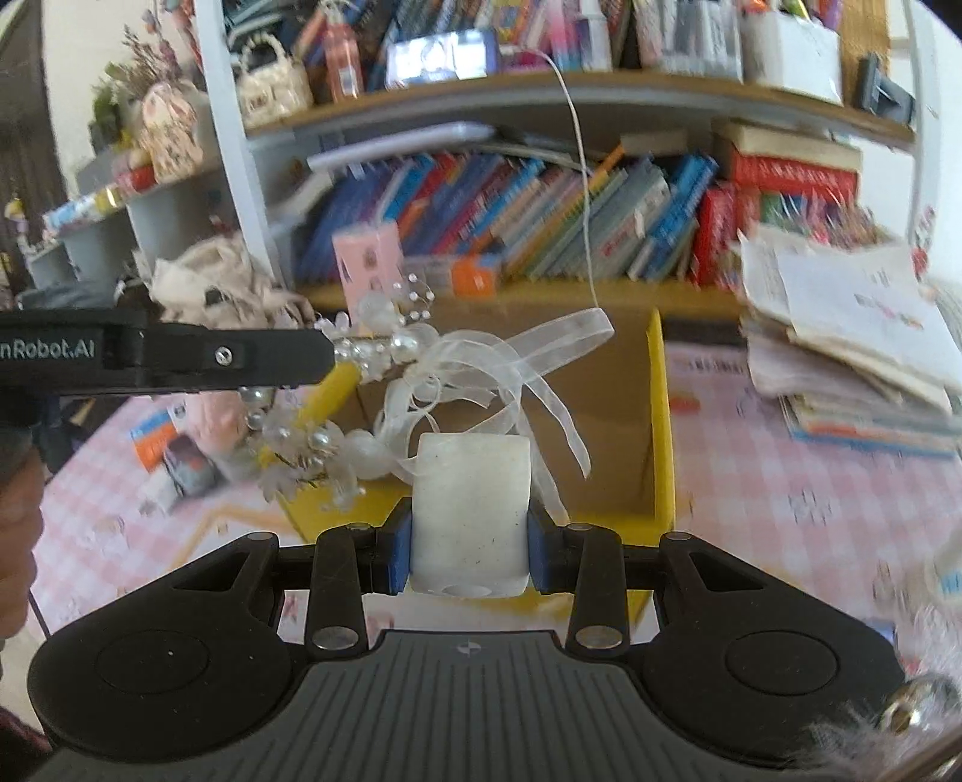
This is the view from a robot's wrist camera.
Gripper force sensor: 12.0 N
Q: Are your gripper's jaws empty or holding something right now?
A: They are holding a white object between them.
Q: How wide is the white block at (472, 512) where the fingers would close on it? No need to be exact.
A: 3 centimeters wide.
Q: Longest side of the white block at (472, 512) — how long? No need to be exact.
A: My estimate is 5 centimeters.
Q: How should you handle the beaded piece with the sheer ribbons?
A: Gently, without snagging the ribbons.
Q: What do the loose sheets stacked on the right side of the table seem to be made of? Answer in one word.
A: Paper
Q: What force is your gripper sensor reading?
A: The gripper force sensor reads 12.0 N.
